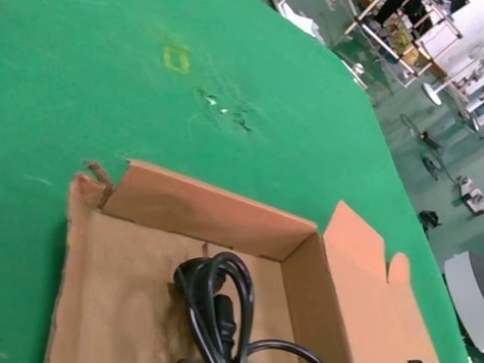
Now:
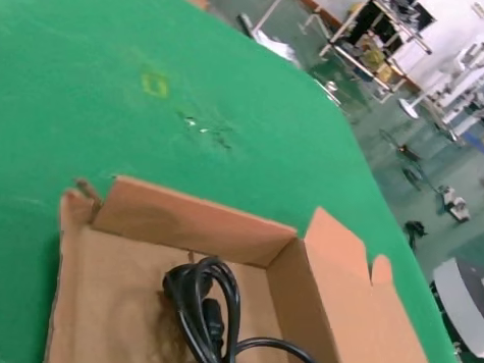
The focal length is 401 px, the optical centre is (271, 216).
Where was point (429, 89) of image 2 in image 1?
[455, 75]
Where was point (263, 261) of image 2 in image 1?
[279, 255]
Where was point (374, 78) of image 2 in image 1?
[400, 60]
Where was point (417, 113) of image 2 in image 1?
[440, 99]
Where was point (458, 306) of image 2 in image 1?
[466, 300]
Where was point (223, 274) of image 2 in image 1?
[239, 271]
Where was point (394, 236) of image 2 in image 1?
[413, 230]
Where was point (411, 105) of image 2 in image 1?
[435, 91]
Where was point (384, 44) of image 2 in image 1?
[413, 25]
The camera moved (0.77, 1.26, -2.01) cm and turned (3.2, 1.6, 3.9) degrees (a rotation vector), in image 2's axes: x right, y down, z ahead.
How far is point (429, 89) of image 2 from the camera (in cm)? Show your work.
In image 1: (455, 75)
Lens distortion: small
With the camera's turn undone = (455, 75) rotated by (-3.2, -1.6, -3.9) degrees = (429, 90)
Shift in y = 90 - 89 = 1 px, too small to triangulate
Estimated depth ≈ 523.1 cm
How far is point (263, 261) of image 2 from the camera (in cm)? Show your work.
In image 1: (279, 255)
Lens distortion: small
With the camera's turn undone = (279, 255) rotated by (-3.2, -1.6, -3.9) degrees = (271, 277)
Shift in y = 277 - 261 = 16 px
Pixels from centre = 277 - 216 = 61 px
Depth = (focal length * move down - pixels from centre * move ahead) / shift = (401 * 1.26 - 61 * (-2.01)) / 16 = (505.26 - (-122.61)) / 16 = 627.87 / 16 = 39.2 cm
